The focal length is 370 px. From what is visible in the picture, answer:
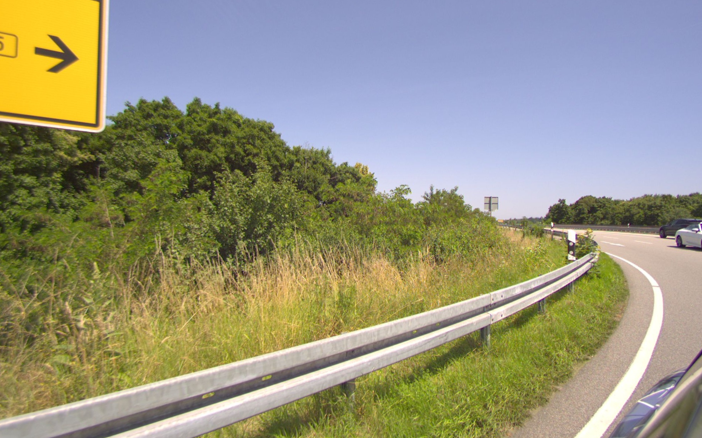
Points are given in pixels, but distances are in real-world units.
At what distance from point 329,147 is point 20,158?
93.6 feet

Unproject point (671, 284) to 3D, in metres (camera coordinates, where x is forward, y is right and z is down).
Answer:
(8.79, 7.47, 1.47)

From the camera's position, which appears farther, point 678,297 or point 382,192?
point 382,192

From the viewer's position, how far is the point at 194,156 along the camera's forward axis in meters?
29.6

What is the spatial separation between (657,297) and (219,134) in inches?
1228

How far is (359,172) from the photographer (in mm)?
50423

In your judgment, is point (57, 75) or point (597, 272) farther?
point (597, 272)

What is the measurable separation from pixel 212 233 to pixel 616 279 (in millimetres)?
9074

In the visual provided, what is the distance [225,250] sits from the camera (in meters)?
8.59

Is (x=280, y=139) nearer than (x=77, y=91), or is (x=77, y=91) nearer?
(x=77, y=91)

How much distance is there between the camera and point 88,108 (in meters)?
3.04

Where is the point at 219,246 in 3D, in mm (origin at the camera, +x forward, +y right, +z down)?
(7198, -2523, 506)

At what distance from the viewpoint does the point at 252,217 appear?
7548mm

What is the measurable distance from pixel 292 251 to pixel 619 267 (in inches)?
384

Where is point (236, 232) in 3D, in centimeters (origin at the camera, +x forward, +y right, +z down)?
(814, -250, 29)

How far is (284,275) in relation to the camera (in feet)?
24.2

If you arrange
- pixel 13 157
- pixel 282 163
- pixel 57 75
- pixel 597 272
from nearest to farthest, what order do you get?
pixel 57 75 → pixel 597 272 → pixel 13 157 → pixel 282 163

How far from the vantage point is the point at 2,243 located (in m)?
5.73

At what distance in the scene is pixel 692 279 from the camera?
9504 millimetres

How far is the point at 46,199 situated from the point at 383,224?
1689cm

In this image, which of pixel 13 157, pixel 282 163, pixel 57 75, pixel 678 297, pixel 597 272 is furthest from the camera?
pixel 282 163

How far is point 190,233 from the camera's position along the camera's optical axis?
23.6 ft

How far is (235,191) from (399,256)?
401 centimetres
